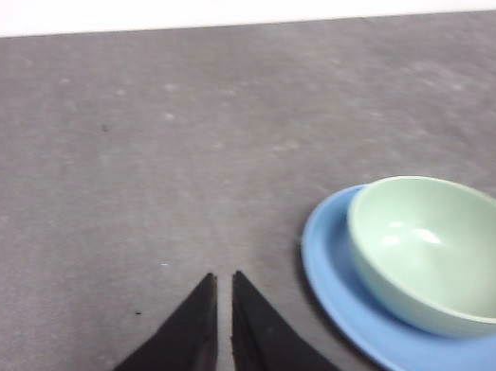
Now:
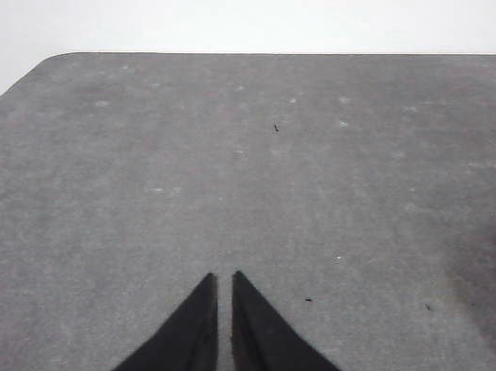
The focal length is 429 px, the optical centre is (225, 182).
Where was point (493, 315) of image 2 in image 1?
[282, 291]
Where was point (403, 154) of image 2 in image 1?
[221, 145]
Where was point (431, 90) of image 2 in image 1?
[246, 68]
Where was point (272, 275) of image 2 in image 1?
[105, 296]
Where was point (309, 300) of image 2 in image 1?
[139, 313]
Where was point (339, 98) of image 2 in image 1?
[165, 86]
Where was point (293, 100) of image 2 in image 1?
[120, 92]
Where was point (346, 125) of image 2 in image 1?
[172, 117]
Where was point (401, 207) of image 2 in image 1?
[217, 202]
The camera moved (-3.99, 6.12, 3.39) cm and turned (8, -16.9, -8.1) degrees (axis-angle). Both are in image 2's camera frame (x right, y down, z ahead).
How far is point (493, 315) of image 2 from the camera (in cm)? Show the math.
In image 1: (282, 291)
Lens distortion: small
Without the rotation = (282, 291) rotated by (-8, 16.9, 8.1) degrees = (403, 388)
Parallax in x = 403 - 493 = -90 px
Pixels from centre = 403 - 225 = 178 px
Depth = (focal length × move right - pixels from centre × move ahead) / parallax = (429 × (-3.99) - 178 × 3.39) / (-90) = (-1711.71 - 603.42) / (-90) = -2315.13 / (-90) = 25.7 cm
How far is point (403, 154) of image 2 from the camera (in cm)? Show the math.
In image 1: (221, 145)
Lens distortion: small
Without the rotation = (221, 145) rotated by (-8, 16.9, 8.1) degrees = (352, 214)
Parallax in y = 214 - 154 = 60 px
Pixels from centre = 214 - 182 = 32 px
Depth = (focal length × move down - pixels from centre × move ahead) / parallax = (429 × 6.12 - 32 × 3.39) / 60 = (2625.48 - 108.48) / 60 = 2517 / 60 = 42.0 cm
